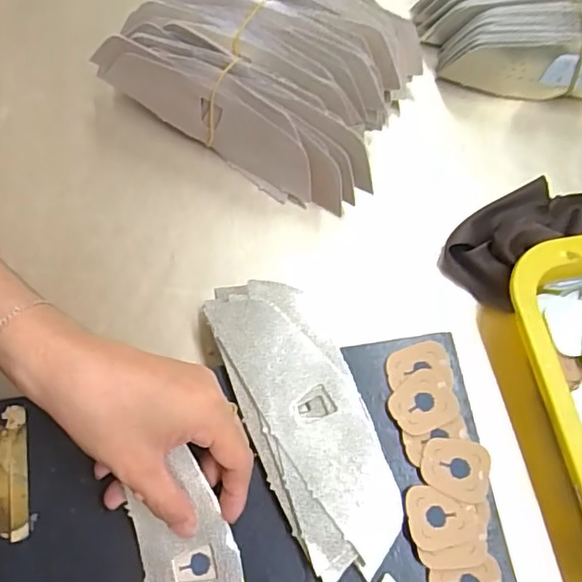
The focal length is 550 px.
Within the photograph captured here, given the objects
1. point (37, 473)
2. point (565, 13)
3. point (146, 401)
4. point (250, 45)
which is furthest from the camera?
point (565, 13)

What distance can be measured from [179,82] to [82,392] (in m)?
0.225

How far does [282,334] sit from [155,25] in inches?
9.07

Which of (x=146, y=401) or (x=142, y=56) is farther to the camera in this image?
(x=142, y=56)

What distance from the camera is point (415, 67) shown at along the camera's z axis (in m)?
0.435

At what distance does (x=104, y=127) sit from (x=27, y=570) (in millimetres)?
309

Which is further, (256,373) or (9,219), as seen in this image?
(9,219)

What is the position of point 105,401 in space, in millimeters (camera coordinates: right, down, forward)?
(-89, 53, 258)

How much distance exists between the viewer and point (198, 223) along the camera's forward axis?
0.398 meters

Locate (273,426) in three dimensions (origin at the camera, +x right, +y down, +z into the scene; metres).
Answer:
(-0.011, 0.078, 0.315)

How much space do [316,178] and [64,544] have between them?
0.917 ft

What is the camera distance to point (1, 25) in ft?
1.439

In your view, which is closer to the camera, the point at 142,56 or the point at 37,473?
the point at 37,473

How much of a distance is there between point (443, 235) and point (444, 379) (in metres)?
0.114

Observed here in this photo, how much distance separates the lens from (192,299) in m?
0.377

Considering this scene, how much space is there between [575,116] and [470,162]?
0.306ft

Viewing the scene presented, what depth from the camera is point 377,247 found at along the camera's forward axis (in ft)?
1.317

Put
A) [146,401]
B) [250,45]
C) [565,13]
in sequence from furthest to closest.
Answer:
1. [565,13]
2. [250,45]
3. [146,401]

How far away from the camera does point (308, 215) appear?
0.403m

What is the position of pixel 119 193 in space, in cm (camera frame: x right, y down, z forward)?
(-12.7, -7.1, 40.4)

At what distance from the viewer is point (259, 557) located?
12.00 inches

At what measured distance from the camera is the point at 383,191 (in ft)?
1.366

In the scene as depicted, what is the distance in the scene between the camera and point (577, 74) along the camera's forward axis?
421mm
